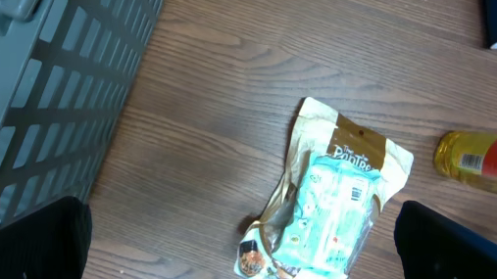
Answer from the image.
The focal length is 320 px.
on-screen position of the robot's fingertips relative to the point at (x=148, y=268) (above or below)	above
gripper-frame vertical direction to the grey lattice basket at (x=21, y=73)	up
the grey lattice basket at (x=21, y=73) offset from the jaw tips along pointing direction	6.1 cm
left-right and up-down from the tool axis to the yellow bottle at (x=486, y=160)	25.6 cm to the right, then 12.2 cm down
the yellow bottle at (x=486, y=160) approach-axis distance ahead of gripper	19.4 cm
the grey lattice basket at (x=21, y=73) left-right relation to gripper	left
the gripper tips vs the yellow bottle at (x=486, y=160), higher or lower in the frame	lower
